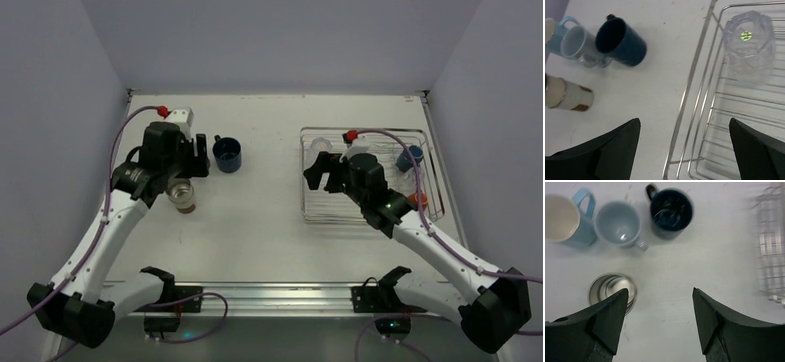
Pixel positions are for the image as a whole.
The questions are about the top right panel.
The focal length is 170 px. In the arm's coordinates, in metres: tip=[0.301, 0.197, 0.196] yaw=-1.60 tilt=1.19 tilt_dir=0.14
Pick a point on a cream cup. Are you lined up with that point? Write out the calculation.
Cream cup: pixel (566, 95)
Spot straight below the gripper: (722, 133)
Gap right in the image ~ -0.344 m
Gap up in the image ~ 0.092 m
Image right, in the arm's axes = (cos(yaw), sin(yaw)) = (cos(-1.60), sin(-1.60)) = (-0.029, -1.000)
Image up, in the arm's axes = (-sin(yaw), cos(yaw)) = (1.000, -0.029)
Move = gap right * image right + gap up * image up = -0.344 * (-0.029, -1.000) + 0.092 * (1.000, -0.029) = (0.102, 0.341) m
Goal = tip + move = (0.301, 0.197) + (0.102, 0.341) = (0.403, 0.538) m
Length of the move = sqrt(0.102**2 + 0.341**2) = 0.356 m
Lined up (within 0.02 m)? 0.356 >= 0.02, so no
